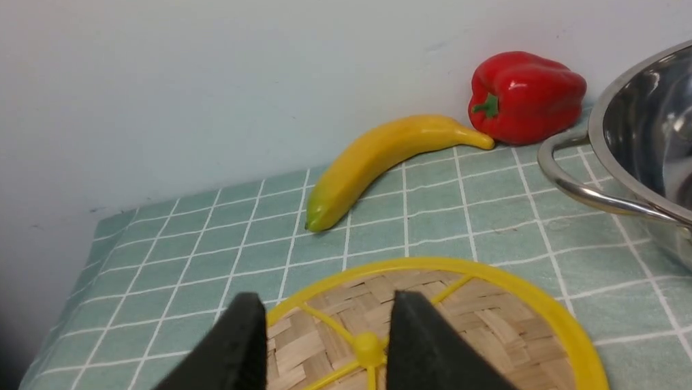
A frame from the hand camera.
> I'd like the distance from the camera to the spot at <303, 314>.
38.7 centimeters
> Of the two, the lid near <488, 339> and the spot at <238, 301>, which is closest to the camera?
The spot at <238, 301>
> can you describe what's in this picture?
a dark gripper is over a round woven lid with a yellow rim on a green tiled counter, with a yellow banana, a red bell pepper and a shiny metal pot or bowl with a handle behind it.
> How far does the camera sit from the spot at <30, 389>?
43.1 centimeters
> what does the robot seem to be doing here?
it seems to be reaching for the knob on the round woven lid.
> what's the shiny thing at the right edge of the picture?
a metal pot or bowl with a handle
